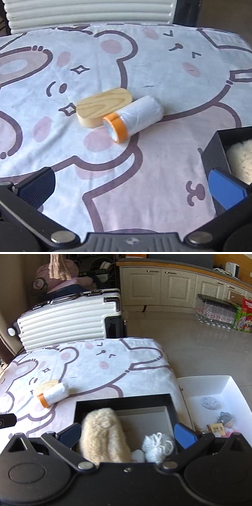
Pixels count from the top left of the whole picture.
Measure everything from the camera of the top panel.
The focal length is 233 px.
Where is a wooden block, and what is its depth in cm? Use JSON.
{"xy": [103, 106], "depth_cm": 36.1}
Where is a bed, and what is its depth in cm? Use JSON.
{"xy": [163, 75], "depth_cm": 44.3}
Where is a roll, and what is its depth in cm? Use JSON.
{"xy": [135, 117], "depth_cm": 33.1}
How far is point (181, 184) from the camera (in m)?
0.310
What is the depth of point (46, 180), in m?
0.124
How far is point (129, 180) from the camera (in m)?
0.311
